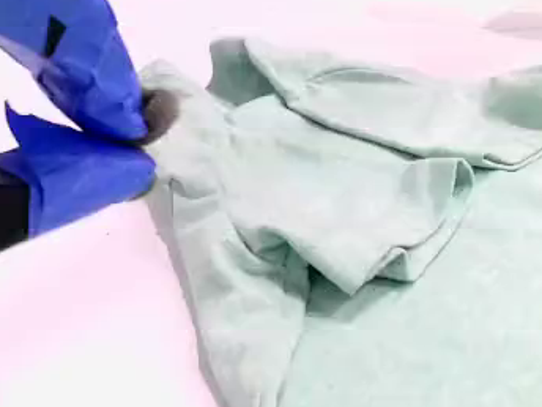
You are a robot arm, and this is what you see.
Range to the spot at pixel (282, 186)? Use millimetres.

About 200 millimeters

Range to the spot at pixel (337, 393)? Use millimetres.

About 133 millimeters

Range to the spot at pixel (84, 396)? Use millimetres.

About 143 millimeters

